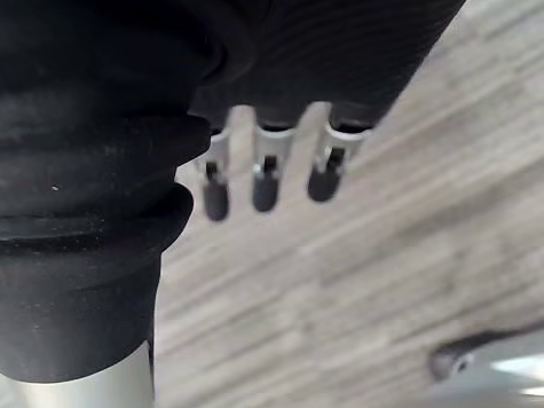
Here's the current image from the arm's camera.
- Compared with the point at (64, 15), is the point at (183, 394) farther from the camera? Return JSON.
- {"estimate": true}
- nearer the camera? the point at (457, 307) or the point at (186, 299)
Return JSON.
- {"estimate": "point at (457, 307)"}
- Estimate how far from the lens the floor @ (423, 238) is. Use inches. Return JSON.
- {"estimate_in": 19.4}
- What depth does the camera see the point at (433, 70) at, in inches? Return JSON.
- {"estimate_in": 21.3}
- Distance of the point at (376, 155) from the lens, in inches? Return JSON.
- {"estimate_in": 20.9}
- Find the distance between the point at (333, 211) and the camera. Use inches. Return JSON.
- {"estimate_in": 20.6}
